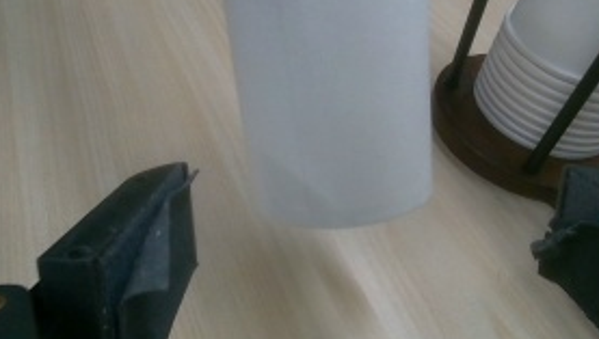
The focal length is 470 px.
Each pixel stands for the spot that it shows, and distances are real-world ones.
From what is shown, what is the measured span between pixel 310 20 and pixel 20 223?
0.512 ft

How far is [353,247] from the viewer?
0.19m

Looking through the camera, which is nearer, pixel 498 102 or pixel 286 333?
pixel 286 333

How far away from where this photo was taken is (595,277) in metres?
0.08

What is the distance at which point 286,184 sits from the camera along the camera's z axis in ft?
0.39

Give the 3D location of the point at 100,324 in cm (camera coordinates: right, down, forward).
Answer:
(-2.6, 2.0, 6.3)

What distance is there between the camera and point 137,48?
26.4 centimetres

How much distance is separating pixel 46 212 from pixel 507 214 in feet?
0.63

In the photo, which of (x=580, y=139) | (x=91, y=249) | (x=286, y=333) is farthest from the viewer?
(x=580, y=139)

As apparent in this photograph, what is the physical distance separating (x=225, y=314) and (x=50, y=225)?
0.258 ft

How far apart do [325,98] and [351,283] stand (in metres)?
0.10

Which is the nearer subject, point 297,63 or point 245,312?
point 297,63

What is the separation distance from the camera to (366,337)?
0.532ft

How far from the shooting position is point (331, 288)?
17.4cm

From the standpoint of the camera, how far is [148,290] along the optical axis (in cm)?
7.0

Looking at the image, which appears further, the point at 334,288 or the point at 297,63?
the point at 334,288

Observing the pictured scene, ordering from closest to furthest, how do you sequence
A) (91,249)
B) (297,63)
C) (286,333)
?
(91,249) → (297,63) → (286,333)

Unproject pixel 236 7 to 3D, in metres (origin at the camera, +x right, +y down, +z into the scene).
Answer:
(-0.012, -0.032, 0.093)

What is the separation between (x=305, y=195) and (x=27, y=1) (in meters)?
0.26

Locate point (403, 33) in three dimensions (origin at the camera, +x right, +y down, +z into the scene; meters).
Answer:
(0.024, -0.032, 0.107)

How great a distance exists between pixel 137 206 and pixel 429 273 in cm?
13.5

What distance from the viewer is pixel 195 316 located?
164mm

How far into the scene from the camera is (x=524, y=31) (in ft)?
0.67
